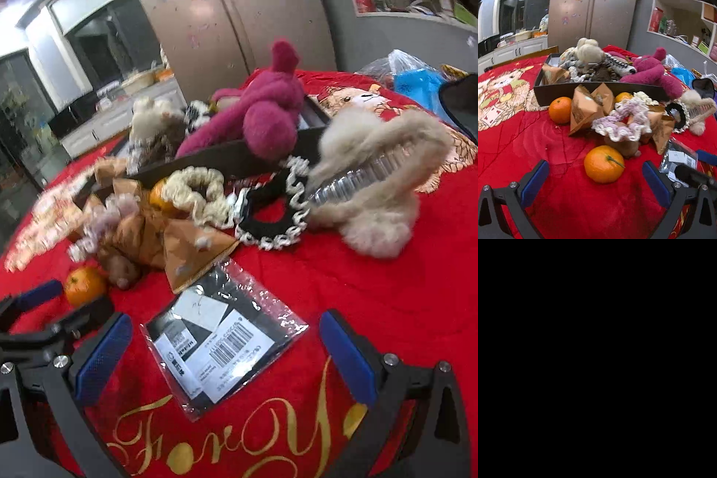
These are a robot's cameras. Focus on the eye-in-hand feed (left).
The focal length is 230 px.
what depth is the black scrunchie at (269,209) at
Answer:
17.3 cm.
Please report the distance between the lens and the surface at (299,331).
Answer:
10.7 cm.
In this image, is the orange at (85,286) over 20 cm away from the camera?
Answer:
No.
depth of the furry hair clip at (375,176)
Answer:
11.4 cm.
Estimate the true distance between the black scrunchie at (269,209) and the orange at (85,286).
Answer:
15.9 cm.
